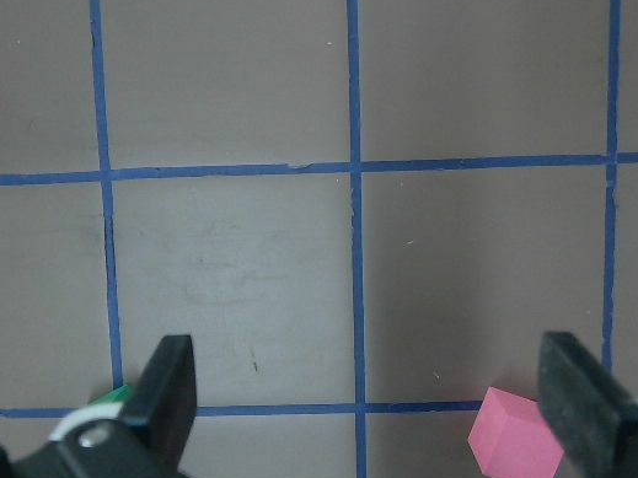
The approach depth from the fingertips to the pink cube near (518, 451) is about thirty centimetres.
In this image, the pink cube near (518, 451) sits on the gripper's right.
Measured in the wrist cam image, the pink cube near (518, 451)'s vertical distance from the end effector's aim line is twenty-four centimetres down.
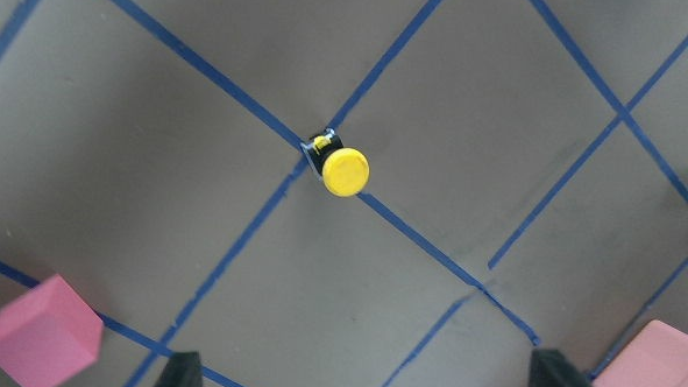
The approach depth from the fingertips to the pink cube near (42, 339) is about twenty-five centimetres.
In this image, the pink cube near (42, 339) sits on the gripper's left.
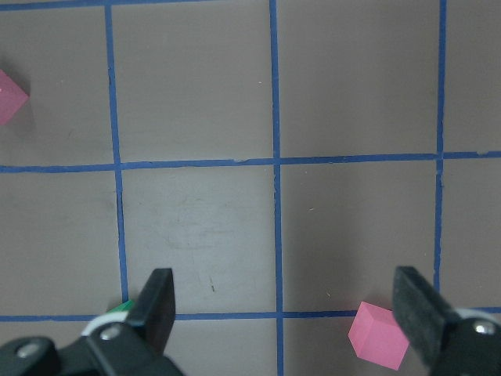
The approach depth from the fingertips to the pink cube near (380, 342) is about thirty centimetres.
In this image, the pink cube near (380, 342) sits on the gripper's right.
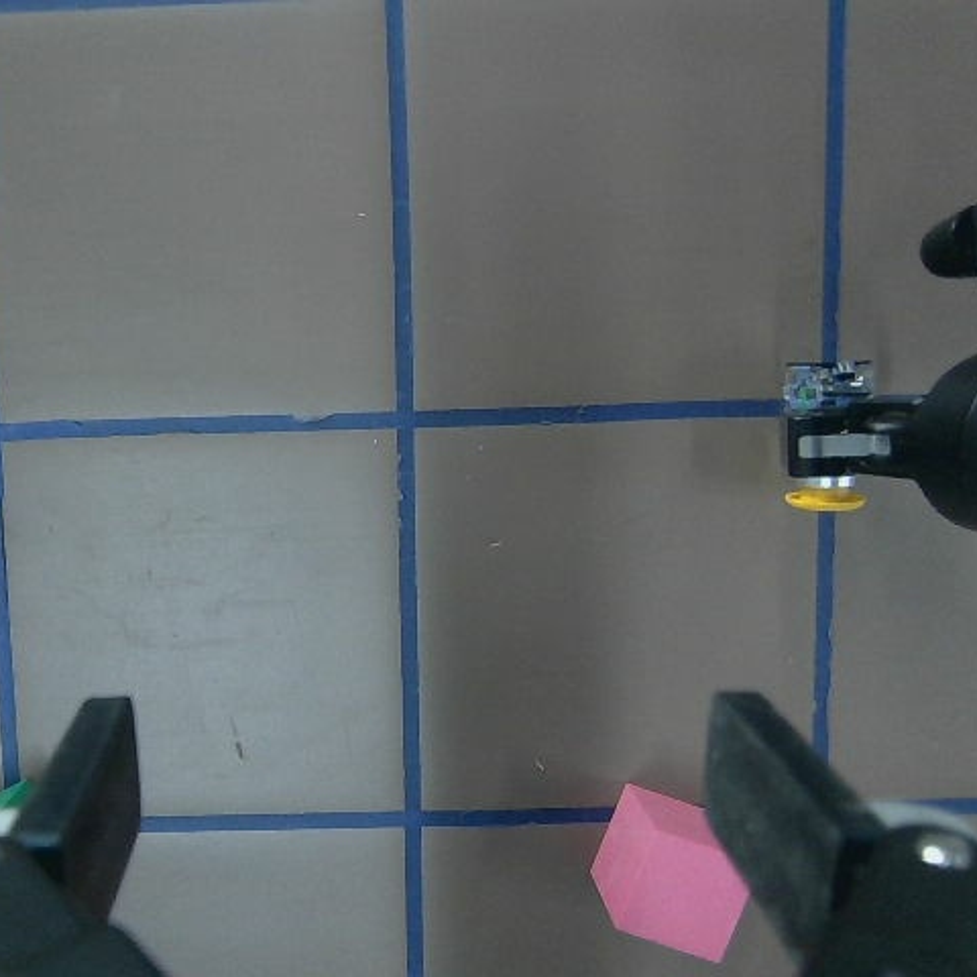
The approach depth from the fingertips to the pink cube near (672, 890) is about thirty centimetres.
In this image, the pink cube near (672, 890) sits on the gripper's right.
